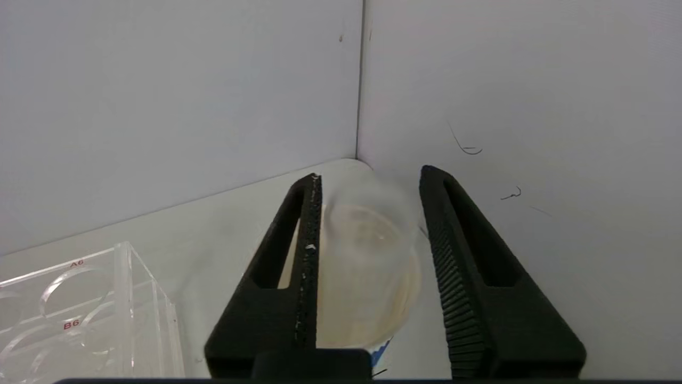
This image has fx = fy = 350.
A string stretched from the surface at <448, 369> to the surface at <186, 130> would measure 9.9 in.
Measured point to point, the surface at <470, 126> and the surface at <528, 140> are 1.6 in apart.
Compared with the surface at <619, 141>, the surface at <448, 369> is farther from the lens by 3.3 in.
